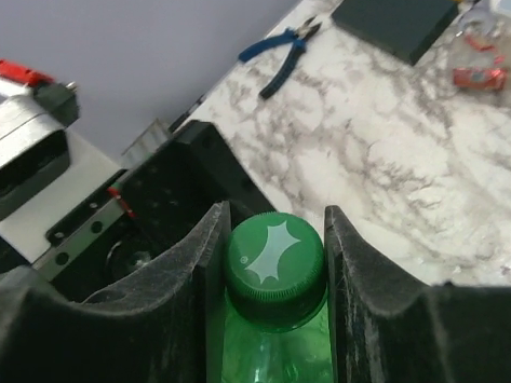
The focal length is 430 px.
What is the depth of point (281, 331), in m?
0.127
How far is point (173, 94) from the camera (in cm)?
75.0
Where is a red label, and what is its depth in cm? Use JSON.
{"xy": [473, 78], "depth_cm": 49.8}
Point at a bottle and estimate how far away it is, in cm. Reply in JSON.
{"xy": [277, 345], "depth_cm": 13.5}
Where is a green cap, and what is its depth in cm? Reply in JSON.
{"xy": [273, 263], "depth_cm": 12.0}
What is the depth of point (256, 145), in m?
0.638
